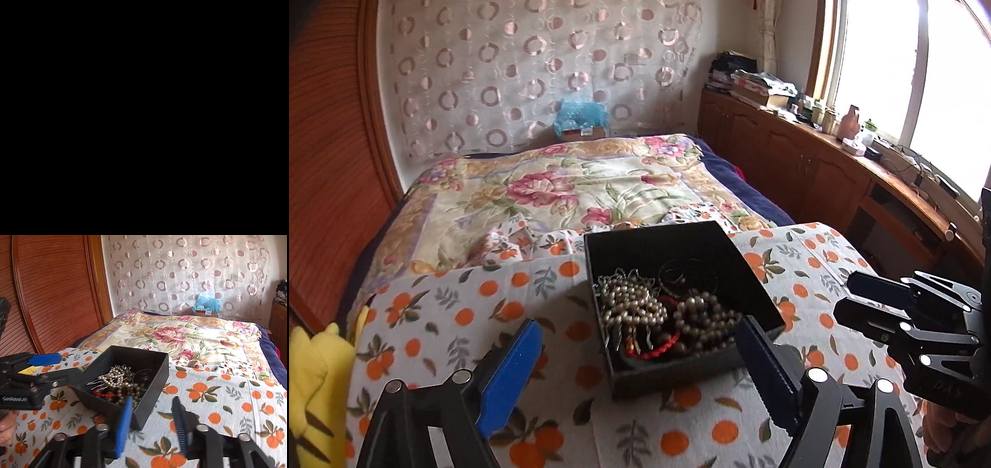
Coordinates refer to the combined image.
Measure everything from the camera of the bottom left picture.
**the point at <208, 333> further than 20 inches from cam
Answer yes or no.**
Yes

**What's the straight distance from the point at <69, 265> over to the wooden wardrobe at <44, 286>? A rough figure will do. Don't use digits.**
Twelve inches

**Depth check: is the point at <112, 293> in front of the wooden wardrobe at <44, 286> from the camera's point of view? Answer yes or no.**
No

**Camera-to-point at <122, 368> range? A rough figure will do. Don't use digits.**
Twelve inches

